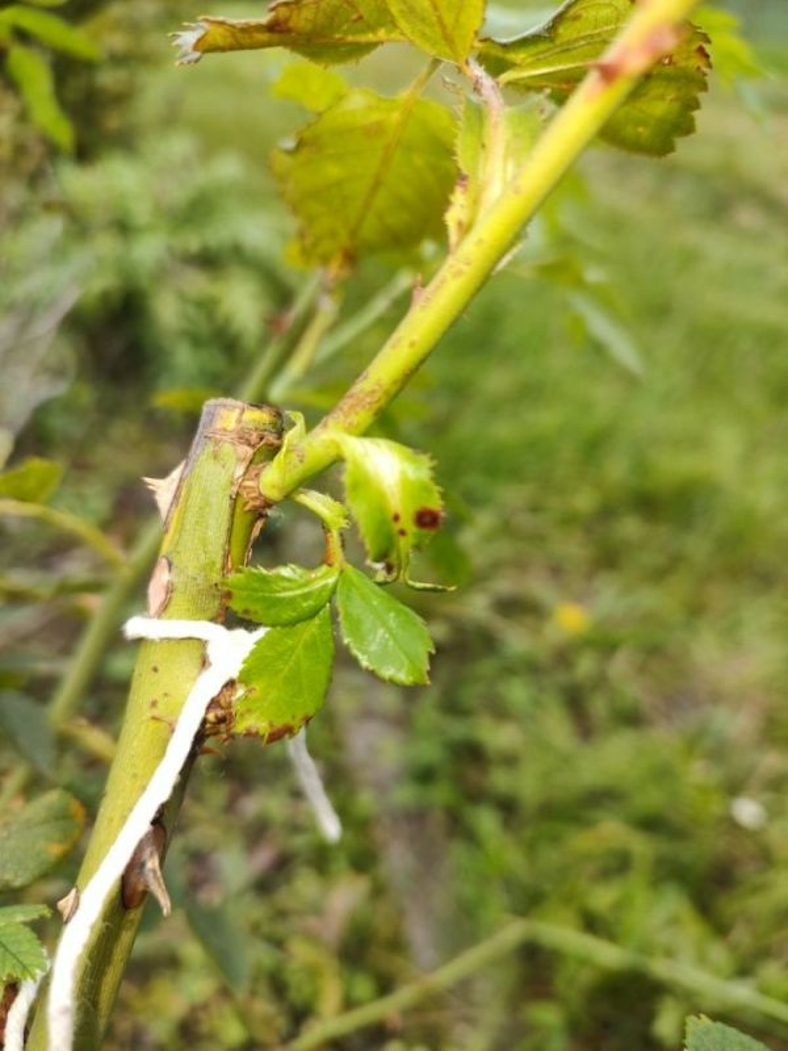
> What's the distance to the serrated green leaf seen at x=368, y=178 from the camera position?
0.240 m.
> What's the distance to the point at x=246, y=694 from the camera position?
0.175 m.
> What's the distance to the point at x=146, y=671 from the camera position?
0.181 m.
